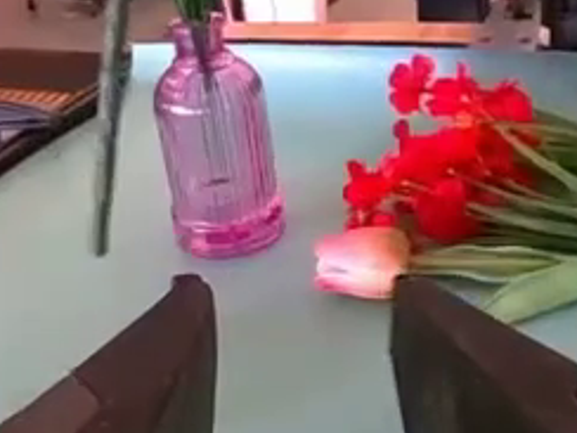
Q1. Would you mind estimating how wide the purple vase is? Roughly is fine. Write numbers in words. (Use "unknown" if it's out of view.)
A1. six centimetres

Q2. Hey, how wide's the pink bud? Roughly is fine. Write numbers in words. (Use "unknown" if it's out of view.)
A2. four centimetres

